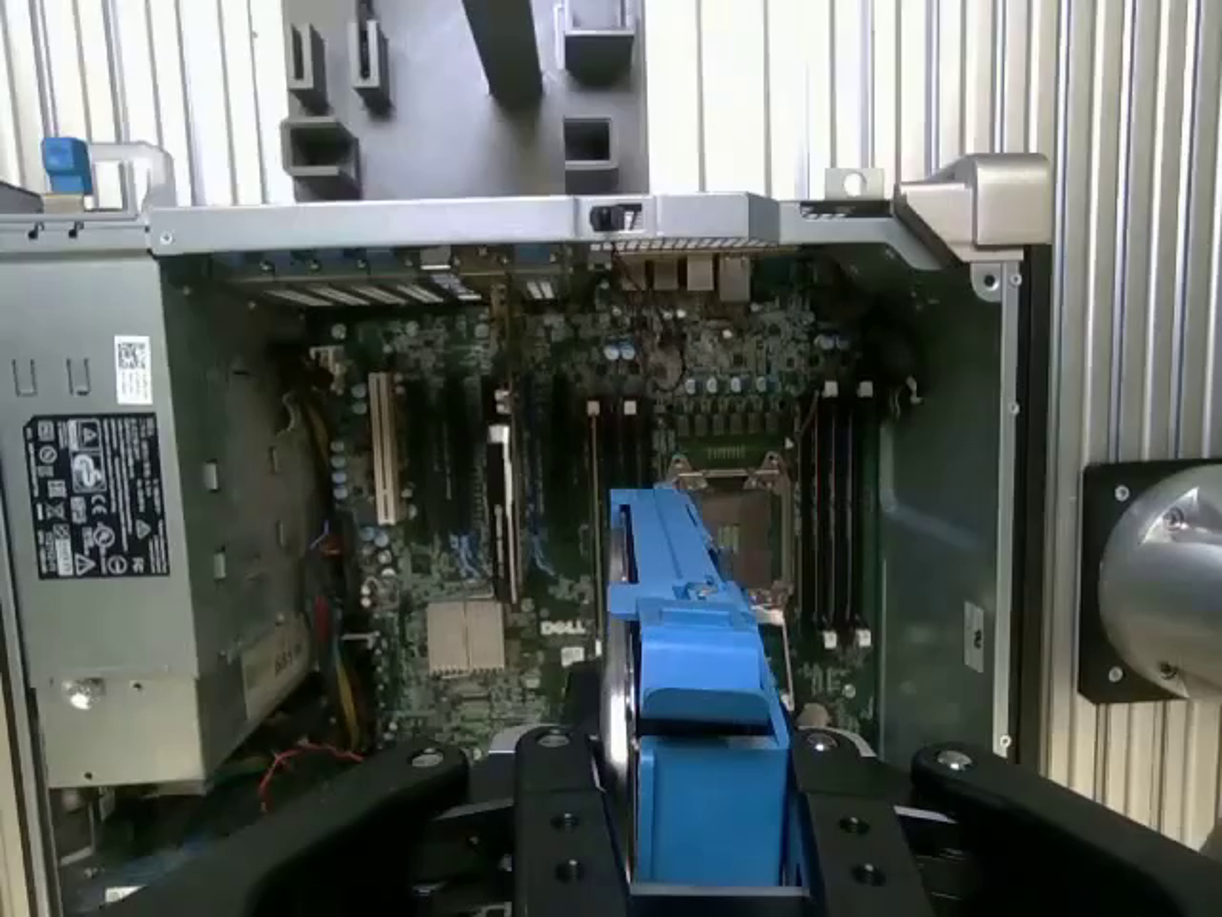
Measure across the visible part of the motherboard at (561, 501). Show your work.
Actual size: about 31.4 cm
Edge pixels: (334, 512), (874, 488)
Size in the image = sqrt((874 - 334)^2 + (512 - 488)^2) = 541 px
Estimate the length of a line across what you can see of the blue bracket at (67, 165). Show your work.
Actual size: about 2.0 cm
Edge pixels: (67, 138), (67, 193)
Size in the image = 193 - 138 = 55 px
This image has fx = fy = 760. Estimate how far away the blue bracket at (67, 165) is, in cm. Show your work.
Depth = focal length * actual size / size in the image = 760 * 2.0 / 55 = 27.6 cm
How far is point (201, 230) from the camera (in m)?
0.275
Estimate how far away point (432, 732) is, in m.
0.451
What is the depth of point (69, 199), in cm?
27.8
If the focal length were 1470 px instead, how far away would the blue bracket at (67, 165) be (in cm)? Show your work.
Depth = focal length * actual size / size in the image = 1470 * 2.0 / 55 = 53.5 cm
